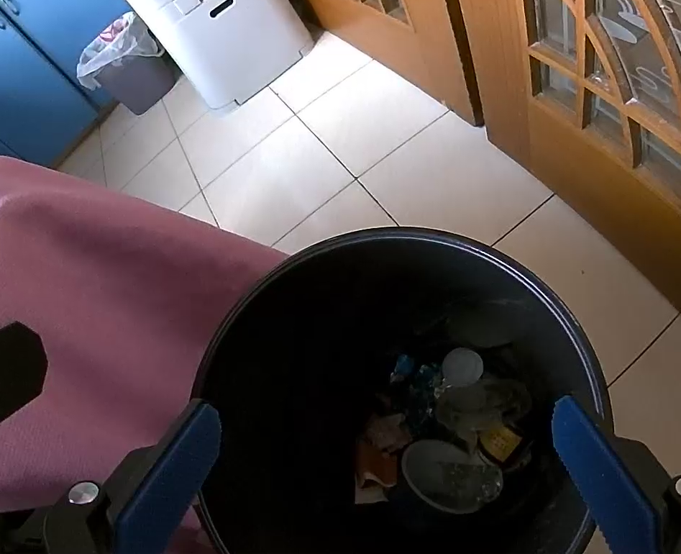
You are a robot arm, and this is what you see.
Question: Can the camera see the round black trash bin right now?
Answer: Yes.

